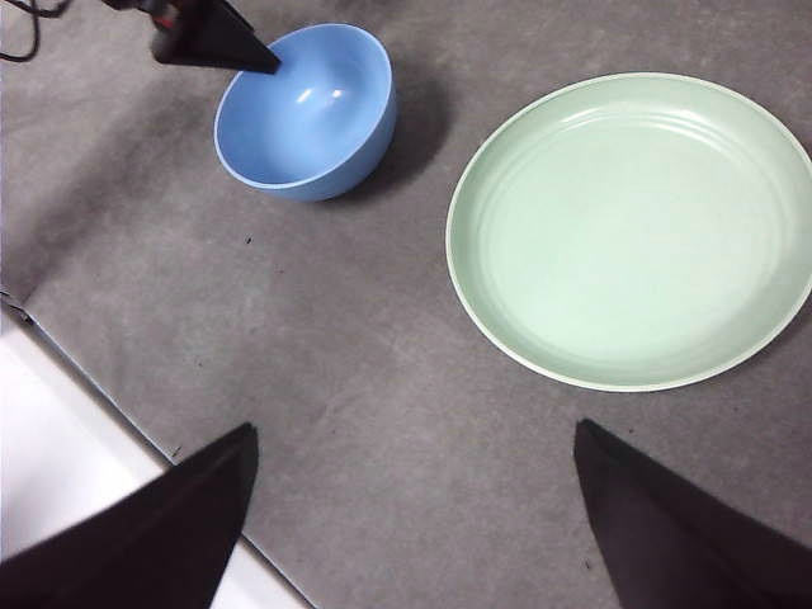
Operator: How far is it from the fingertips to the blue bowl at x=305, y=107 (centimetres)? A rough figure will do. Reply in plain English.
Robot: Approximately 38 centimeters.
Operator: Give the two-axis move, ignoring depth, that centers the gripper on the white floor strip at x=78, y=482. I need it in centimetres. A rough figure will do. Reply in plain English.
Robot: Translate 23 centimeters left and 19 centimeters down.
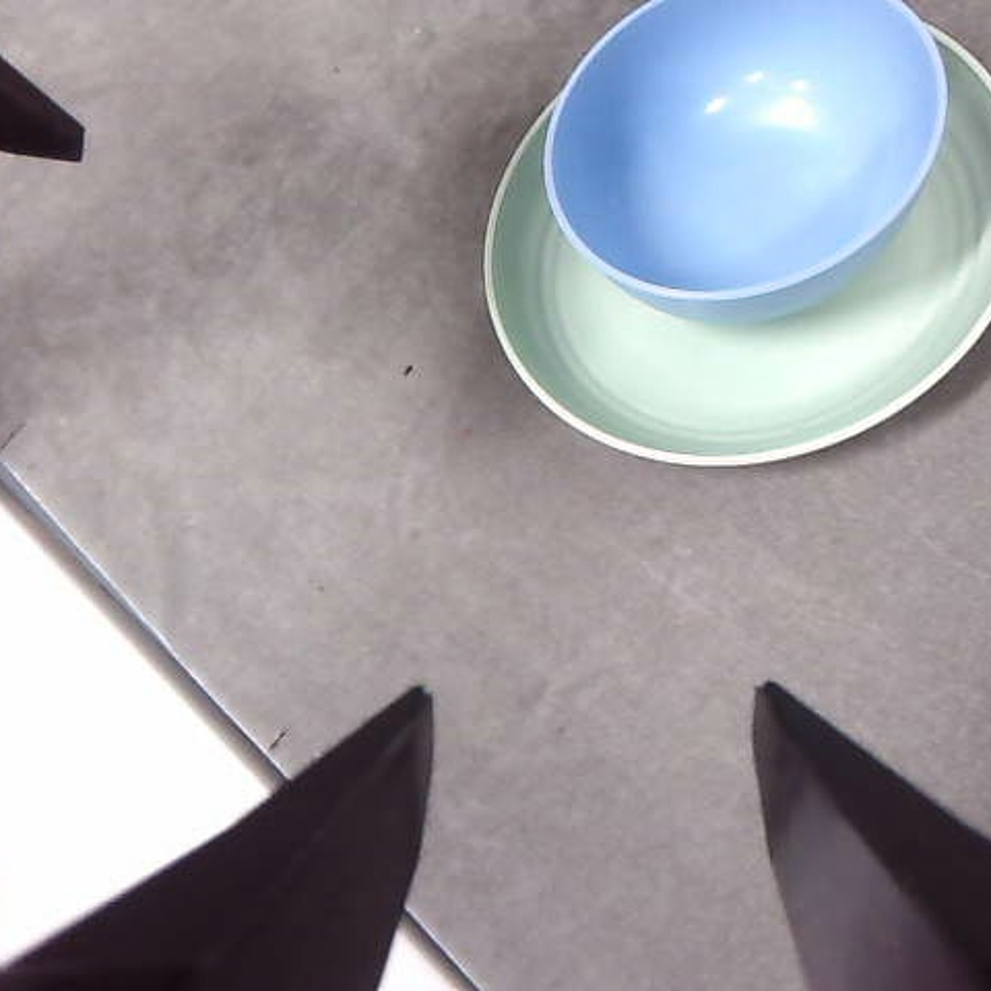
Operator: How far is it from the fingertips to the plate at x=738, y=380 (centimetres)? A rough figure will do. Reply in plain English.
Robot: Approximately 24 centimeters.
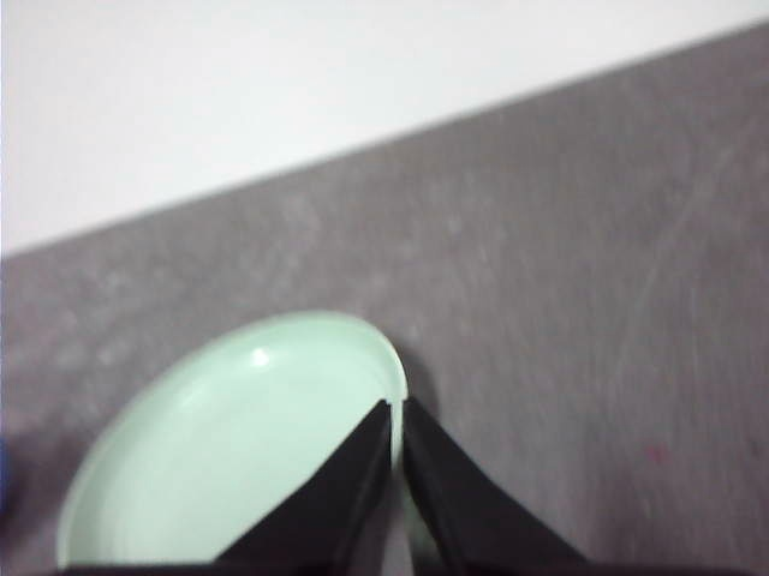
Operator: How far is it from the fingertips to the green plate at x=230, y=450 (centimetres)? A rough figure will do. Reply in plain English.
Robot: Approximately 24 centimeters.
